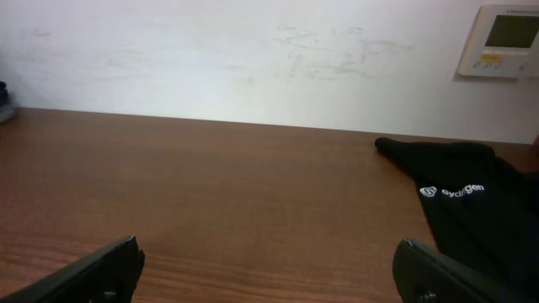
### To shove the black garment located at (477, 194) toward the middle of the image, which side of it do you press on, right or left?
right

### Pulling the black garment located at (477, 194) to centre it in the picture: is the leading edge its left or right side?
left

